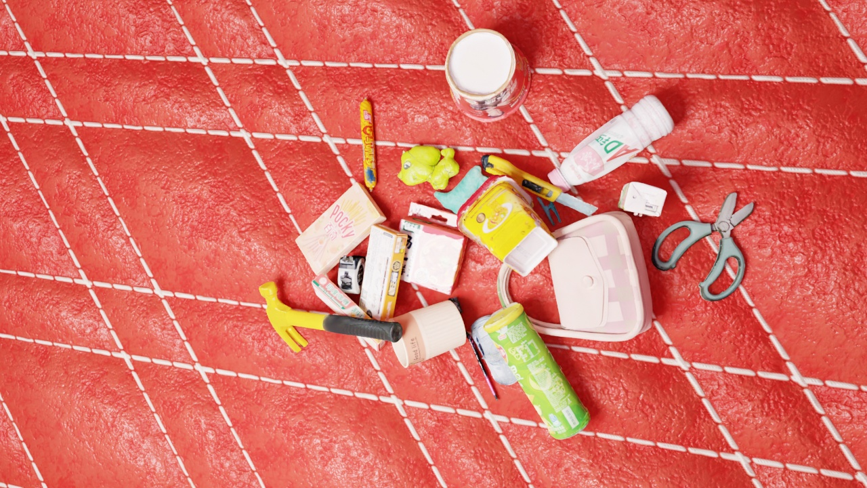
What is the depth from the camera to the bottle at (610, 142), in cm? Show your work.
Edge pixels: (552, 183), (665, 108)
True size across the line of sight ≈ 21.1 cm
Apparent size = √((665 - 552)² + (183 - 108)²) = 136 px
Focal length ≈ 620 px
Distance from the camera = focal length · true size / apparent size = 620 · 21.1 / 136 = 96.2 cm
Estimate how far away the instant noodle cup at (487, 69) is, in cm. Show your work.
Edge pixels: (487, 28), (487, 121)
True size across the line of sight ≈ 14.7 cm
Apparent size = 121 - 28 = 93 px
Distance from the camera = focal length · true size / apparent size = 620 · 14.7 / 93 = 98.0 cm
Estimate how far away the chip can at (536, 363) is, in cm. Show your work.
Edge pixels: (497, 310), (575, 434)
True size across the line of sight ≈ 23.1 cm
Apparent size = √((575 - 497)² + (434 - 310)²) = 146 px
Distance from the camera = focal length · true size / apparent size = 620 · 23.1 / 146 = 98.1 cm
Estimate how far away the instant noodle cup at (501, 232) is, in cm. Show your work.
Edge pixels: (474, 192), (542, 260)
True size across the line of sight ≈ 14.8 cm
Apparent size = √((542 - 474)² + (260 - 192)²) = 96 px
Distance from the camera = focal length · true size / apparent size = 620 · 14.8 / 96 = 95.6 cm
